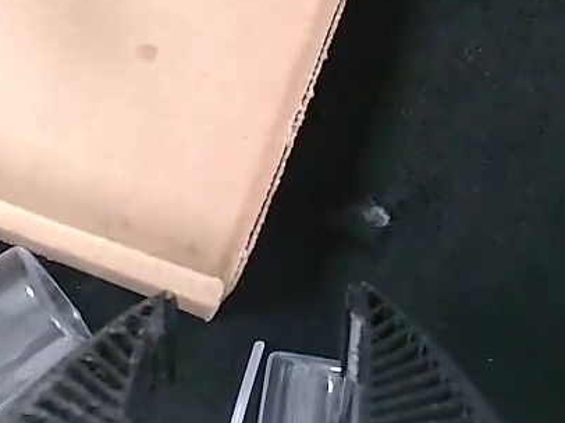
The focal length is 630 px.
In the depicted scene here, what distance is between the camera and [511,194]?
21.7cm

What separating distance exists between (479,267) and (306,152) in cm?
6.7

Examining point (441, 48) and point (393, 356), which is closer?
point (393, 356)

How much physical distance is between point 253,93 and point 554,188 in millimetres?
105

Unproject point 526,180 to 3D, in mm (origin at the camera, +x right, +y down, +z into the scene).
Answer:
(81, -10, 219)

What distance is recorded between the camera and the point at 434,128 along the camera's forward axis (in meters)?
0.219

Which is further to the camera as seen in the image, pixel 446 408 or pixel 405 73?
pixel 405 73

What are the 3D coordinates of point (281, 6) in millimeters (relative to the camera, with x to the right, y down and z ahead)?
(0, -70, 220)

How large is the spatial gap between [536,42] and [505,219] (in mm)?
65

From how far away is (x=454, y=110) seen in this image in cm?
22.1

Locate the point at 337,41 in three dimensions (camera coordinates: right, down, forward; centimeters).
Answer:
(1.9, -5.9, 22.2)

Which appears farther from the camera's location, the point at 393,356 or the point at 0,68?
the point at 0,68

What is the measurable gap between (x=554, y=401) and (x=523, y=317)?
27 mm

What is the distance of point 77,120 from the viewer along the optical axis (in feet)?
0.664

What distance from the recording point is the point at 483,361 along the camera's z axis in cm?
20.3

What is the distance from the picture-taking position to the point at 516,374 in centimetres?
20.3

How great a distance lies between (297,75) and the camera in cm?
21.4

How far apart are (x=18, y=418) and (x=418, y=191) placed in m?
0.151

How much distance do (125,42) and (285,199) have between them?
7.6 centimetres

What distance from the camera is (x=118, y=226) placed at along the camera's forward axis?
19.6 cm

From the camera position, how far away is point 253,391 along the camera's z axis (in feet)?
0.625
